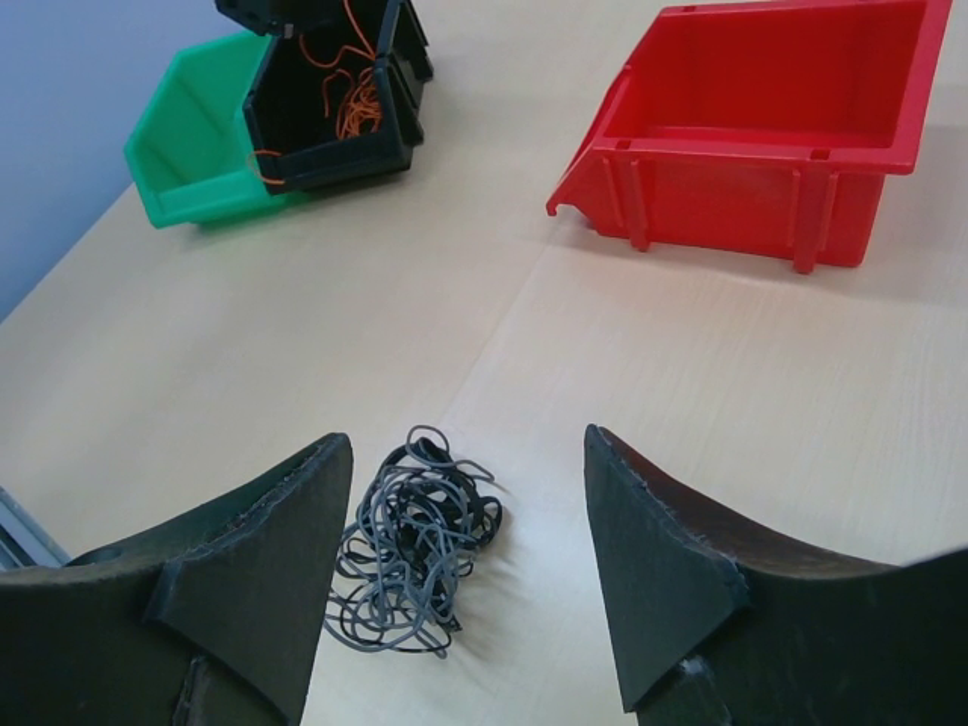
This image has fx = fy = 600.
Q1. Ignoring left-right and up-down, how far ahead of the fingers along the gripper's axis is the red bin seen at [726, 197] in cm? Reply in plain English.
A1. The red bin is 17.4 cm ahead.

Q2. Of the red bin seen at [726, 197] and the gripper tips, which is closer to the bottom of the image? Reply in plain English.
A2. The gripper tips are nearer the bottom of the image than the red bin seen at [726, 197].

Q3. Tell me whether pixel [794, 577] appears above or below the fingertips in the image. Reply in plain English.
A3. Pixel [794, 577] appears below the fingertips in the image.

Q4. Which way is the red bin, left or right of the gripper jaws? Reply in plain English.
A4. Looks like right.

